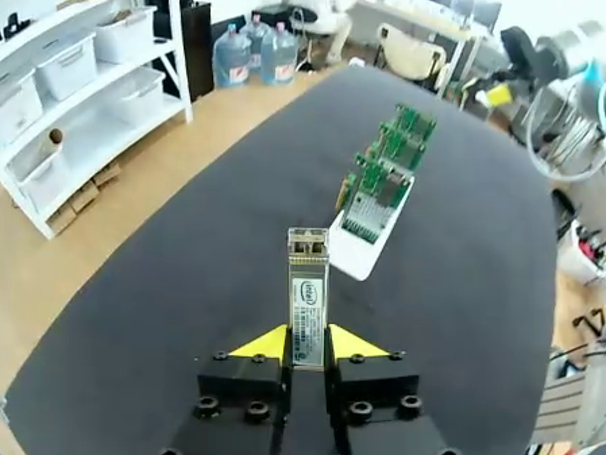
Is distance camera to point (317, 130) smaller than 1000mm? Format: JSON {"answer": true}
camera to point (254, 64) distance pls
I need it in mm. Format: JSON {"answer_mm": 1950}
what depth is point (257, 403) at
I need it in mm. Format: JSON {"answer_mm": 69}
Compute the depth of point (270, 16) in camera coordinates. I need it in mm. Format: JSON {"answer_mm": 1877}
